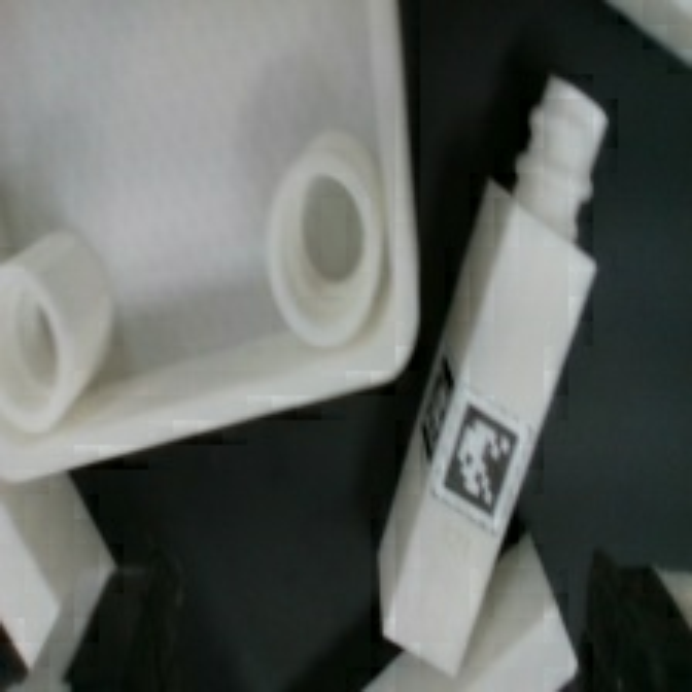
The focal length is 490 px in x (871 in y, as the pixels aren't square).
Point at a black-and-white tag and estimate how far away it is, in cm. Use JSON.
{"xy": [480, 455], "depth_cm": 17.0}
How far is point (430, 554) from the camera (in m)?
0.176
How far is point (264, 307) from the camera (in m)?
0.186
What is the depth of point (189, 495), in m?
0.204
